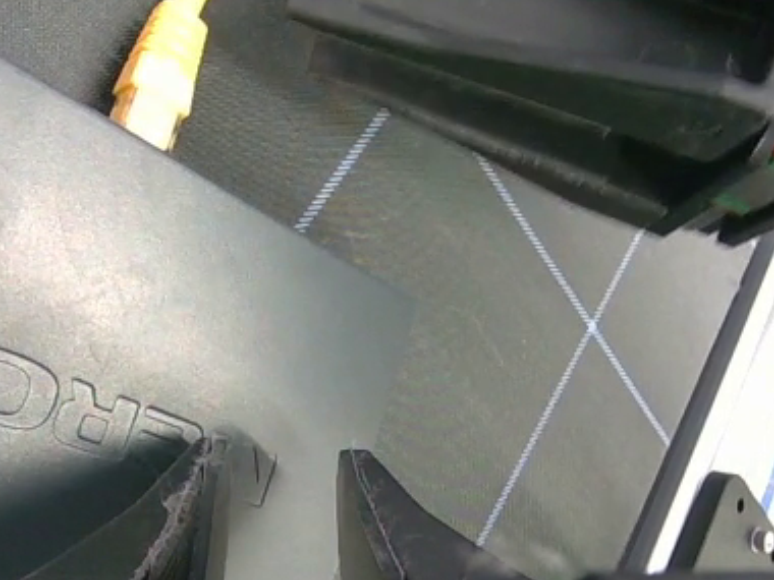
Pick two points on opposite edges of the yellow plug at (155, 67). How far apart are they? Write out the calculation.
Physical size ≈ 1.3 cm
Endpoints: (131, 55), (191, 85)
Size in the image = √((191 − 131)² + (85 − 55)²) = 67 px
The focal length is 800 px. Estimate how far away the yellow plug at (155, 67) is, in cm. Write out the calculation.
Depth = focal length × physical size / size in the image = 800 × 1.3 / 67 = 15.5 cm
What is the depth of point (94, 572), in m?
0.088
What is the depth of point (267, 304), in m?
0.160
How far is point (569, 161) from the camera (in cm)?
15.8
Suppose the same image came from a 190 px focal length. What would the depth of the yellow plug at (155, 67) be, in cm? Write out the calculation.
Depth = focal length × physical size / size in the image = 190 × 1.3 / 67 = 3.7 cm
